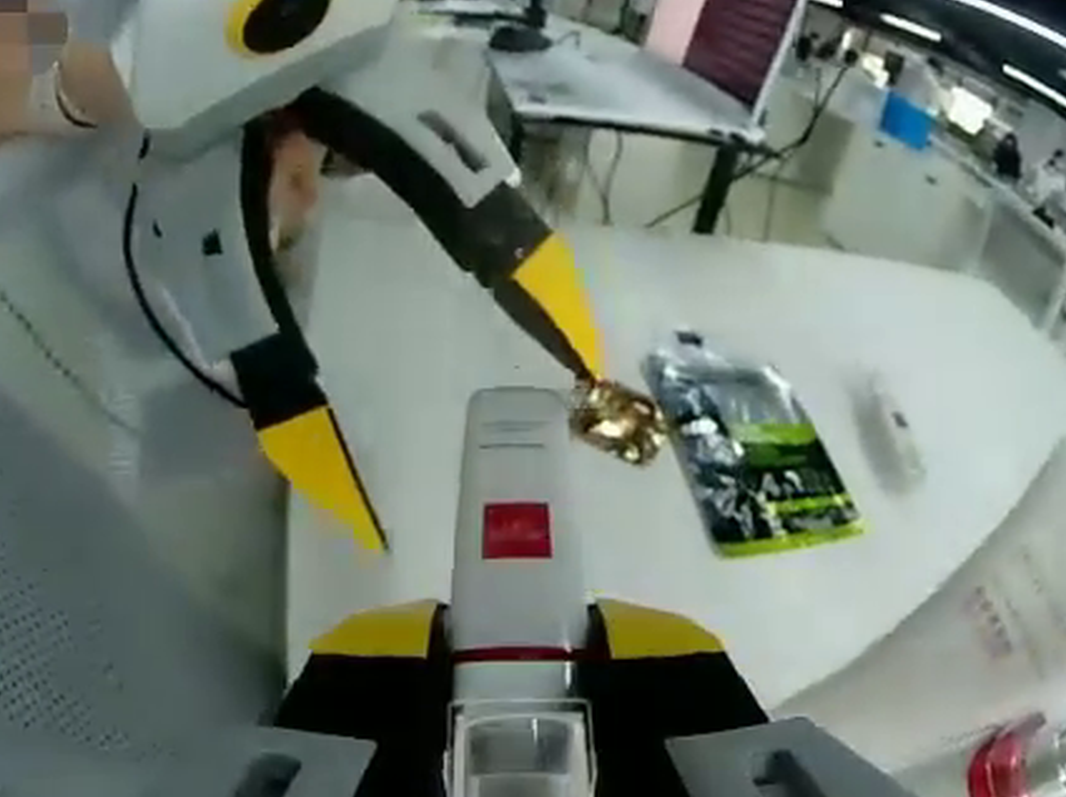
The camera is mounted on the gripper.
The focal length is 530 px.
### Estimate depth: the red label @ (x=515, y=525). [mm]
116 millimetres.

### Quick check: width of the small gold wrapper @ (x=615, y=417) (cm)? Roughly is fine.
6 centimetres.

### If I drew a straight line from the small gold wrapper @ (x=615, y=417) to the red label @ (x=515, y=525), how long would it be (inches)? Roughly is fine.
9 inches.

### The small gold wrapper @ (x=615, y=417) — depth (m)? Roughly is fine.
0.33 metres.

